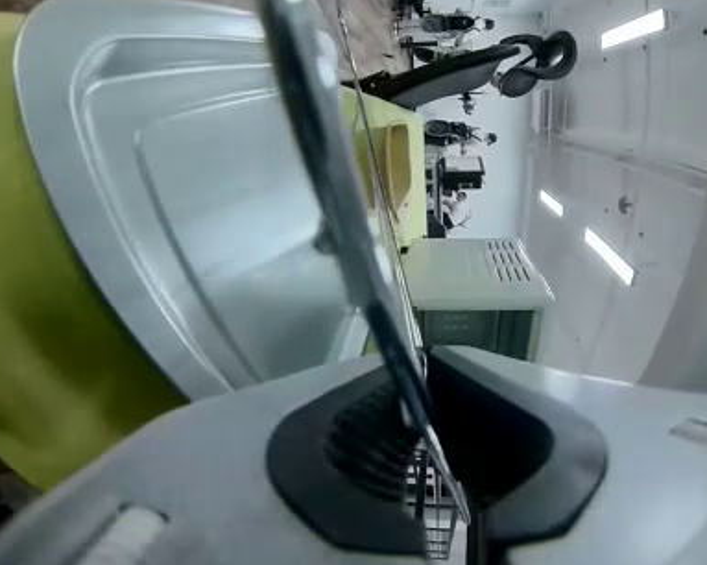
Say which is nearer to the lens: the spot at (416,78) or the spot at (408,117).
spot at (416,78)

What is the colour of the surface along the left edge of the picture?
Yellow-green

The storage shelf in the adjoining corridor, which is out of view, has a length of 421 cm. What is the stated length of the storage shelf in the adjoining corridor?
421 cm

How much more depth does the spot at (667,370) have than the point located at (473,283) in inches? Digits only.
24.1

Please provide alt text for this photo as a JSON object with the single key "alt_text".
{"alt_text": "A sideways wrist-camera view of a bright indoor room, with a grey and black gripper mount in the foreground, a pale moulded panel on a yellow-green surface, and office chairs in the background."}

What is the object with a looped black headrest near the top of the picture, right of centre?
An office chair

